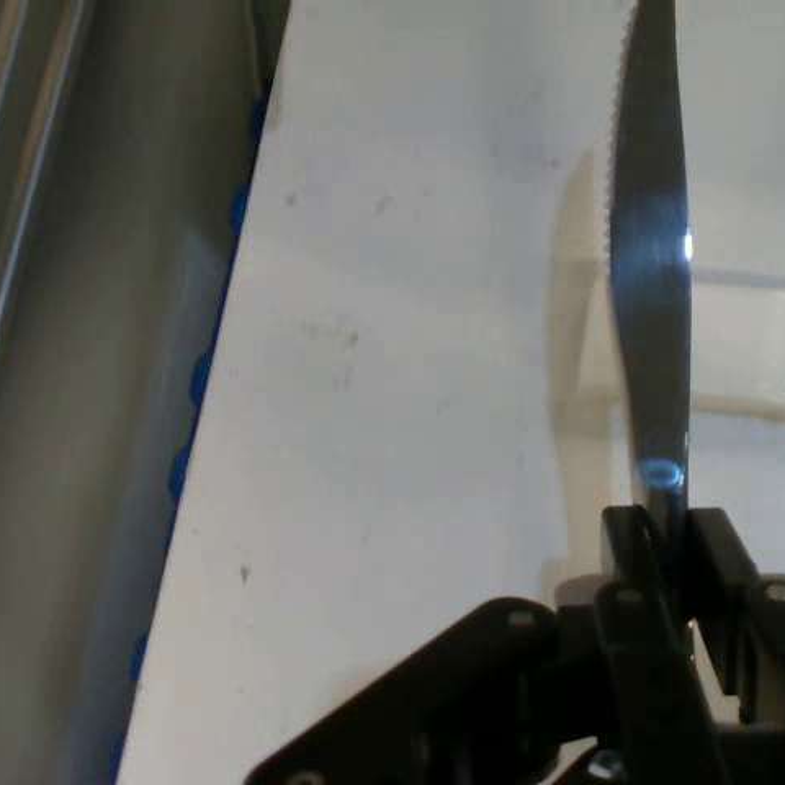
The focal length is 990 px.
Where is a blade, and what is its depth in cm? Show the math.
Location: (650, 241)
Opposite edges: (610, 277), (689, 277)
Size in the image = 689 - 610 = 79 px
Actual size ~ 1.4 cm
Distance from the camera = focal length * actual size / size in the image = 990 * 1.4 / 79 = 17.5 cm
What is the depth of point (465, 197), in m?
0.30
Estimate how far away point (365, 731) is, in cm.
10.7
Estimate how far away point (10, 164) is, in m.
0.38
